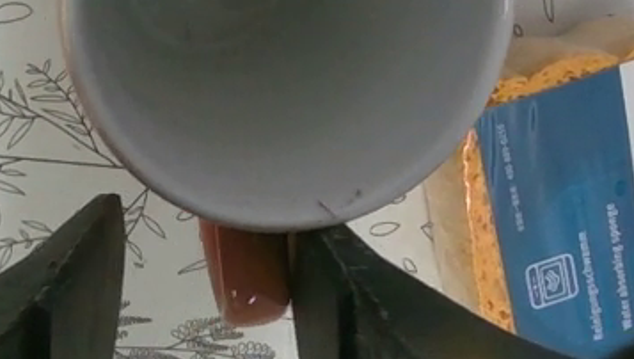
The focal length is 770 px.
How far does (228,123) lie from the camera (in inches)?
5.34

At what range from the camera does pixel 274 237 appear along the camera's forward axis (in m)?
0.147

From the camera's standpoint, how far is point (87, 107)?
10.7 cm

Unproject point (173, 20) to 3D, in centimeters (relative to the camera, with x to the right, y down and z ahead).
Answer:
(-3.2, -3.5, 16.4)

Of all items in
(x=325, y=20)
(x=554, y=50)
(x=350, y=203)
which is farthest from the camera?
(x=554, y=50)

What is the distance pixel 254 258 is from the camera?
0.478ft

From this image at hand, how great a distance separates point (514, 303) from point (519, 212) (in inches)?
0.97

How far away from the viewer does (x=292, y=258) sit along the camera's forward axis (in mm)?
142

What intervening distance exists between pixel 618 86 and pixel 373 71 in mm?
87

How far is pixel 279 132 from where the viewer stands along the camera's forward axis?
5.23 inches

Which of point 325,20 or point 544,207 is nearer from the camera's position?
point 325,20

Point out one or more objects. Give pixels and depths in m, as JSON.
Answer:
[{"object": "packaged yellow sponge", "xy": [602, 178], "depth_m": 0.201}]

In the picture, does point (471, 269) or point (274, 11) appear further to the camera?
point (471, 269)

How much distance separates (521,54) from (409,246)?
65 mm

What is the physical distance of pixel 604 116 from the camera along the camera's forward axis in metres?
0.196

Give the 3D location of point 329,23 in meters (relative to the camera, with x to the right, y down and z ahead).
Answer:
(0.002, -0.030, 0.146)

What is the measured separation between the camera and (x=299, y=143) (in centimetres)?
13.0

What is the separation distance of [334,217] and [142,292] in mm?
104
